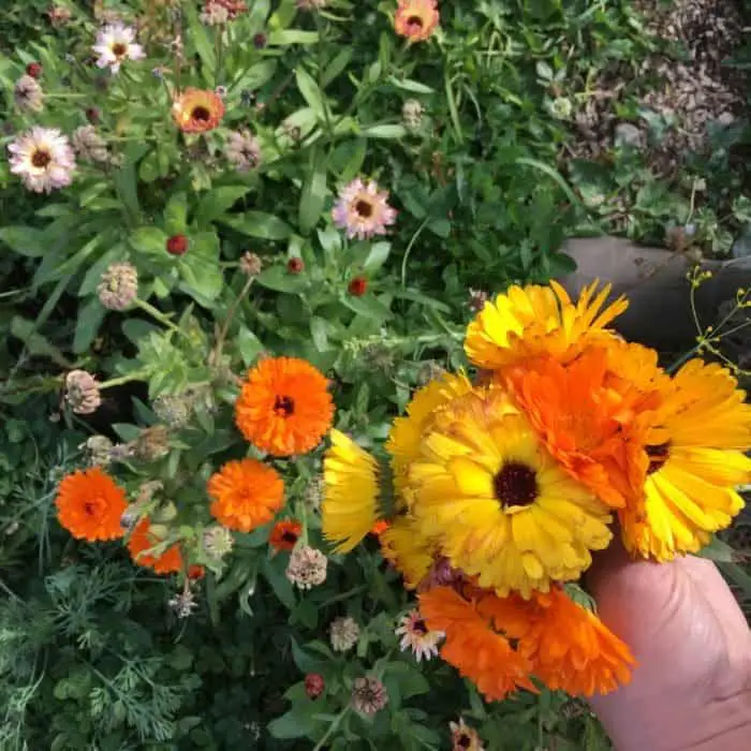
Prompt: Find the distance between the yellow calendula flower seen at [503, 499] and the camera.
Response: Around 47.0 cm

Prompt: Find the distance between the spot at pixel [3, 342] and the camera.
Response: Around 83.2 cm

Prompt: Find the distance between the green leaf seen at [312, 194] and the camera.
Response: Around 78.5 cm

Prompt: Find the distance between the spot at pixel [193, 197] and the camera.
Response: Around 78.5 cm

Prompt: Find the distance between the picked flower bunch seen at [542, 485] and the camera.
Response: Around 46.1 cm

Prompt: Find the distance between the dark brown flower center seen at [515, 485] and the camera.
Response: Around 47.0 cm

